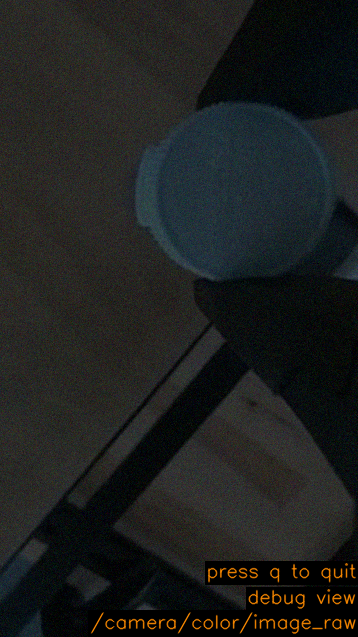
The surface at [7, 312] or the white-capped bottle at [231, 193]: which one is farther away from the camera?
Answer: The surface at [7, 312].
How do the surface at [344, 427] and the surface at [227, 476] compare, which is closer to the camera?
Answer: The surface at [344, 427].
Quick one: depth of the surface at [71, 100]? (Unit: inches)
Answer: Around 7.1 inches.
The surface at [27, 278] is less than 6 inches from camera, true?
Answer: No.
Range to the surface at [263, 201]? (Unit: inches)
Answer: Around 3.8 inches.
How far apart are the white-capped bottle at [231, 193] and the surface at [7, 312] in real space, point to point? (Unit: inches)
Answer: Around 4.8 inches.
